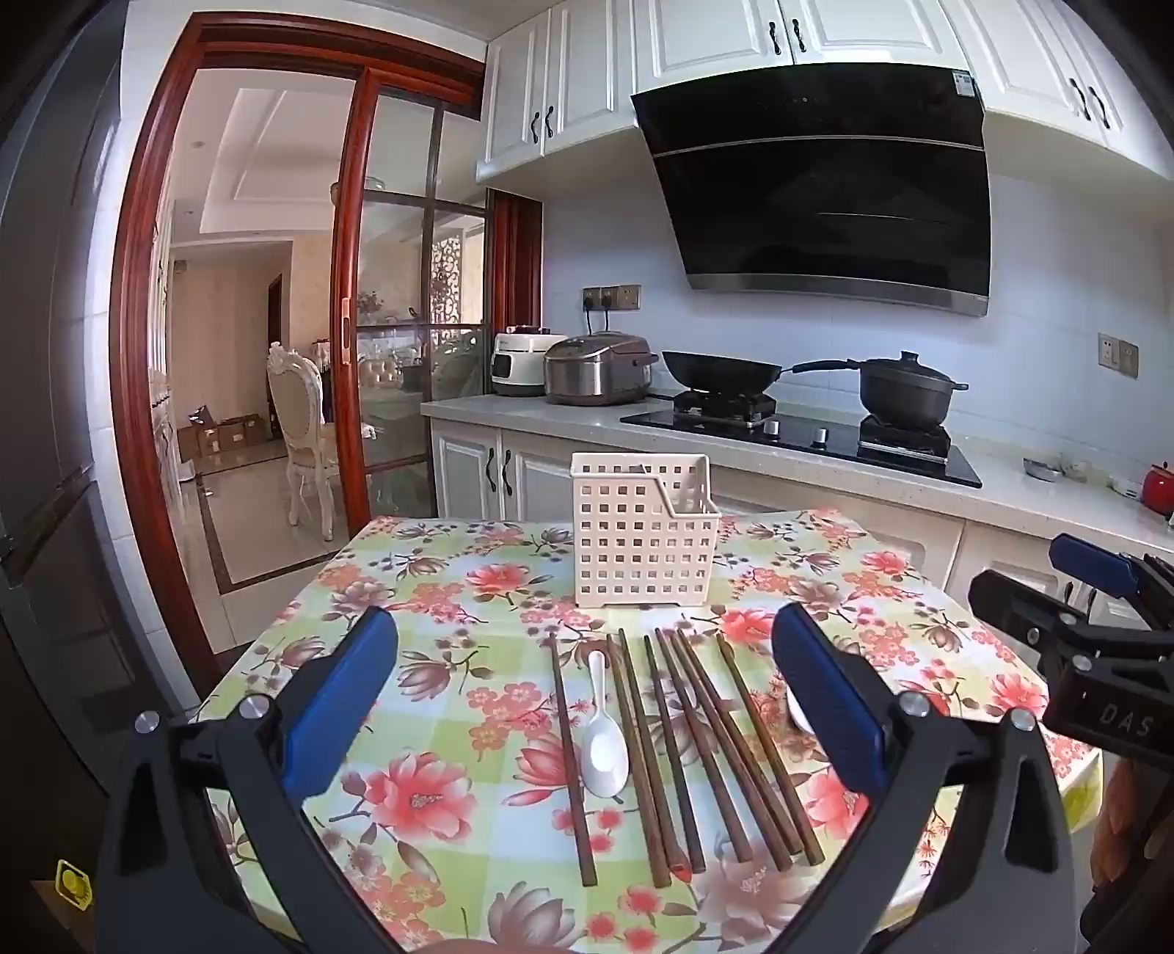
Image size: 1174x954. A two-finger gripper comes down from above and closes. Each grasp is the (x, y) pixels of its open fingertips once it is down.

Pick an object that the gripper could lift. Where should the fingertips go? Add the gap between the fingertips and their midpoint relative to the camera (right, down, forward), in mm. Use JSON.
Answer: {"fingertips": [[568, 747], [645, 752]], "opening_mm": 54, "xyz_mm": [15, 187, 277]}

